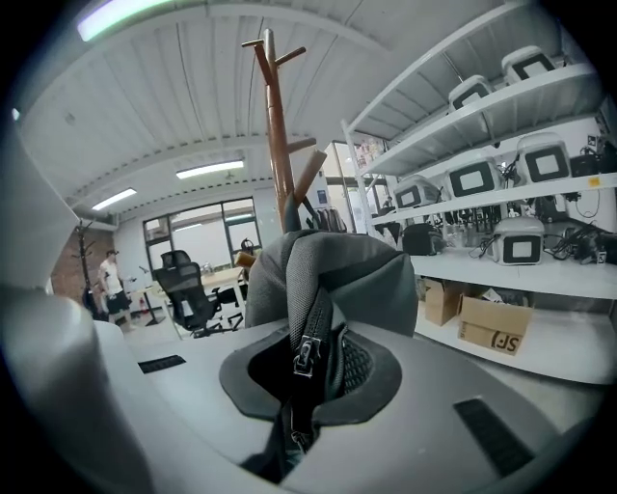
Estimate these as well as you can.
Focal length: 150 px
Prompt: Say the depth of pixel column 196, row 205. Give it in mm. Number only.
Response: 3228

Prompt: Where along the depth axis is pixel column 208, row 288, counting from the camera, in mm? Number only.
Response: 1309

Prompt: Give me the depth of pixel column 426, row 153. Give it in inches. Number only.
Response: 30.6

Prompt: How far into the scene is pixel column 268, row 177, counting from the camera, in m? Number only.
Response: 3.750

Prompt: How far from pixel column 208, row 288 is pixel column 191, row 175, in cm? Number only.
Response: 200.9

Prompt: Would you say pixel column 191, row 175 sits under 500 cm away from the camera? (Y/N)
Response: Y

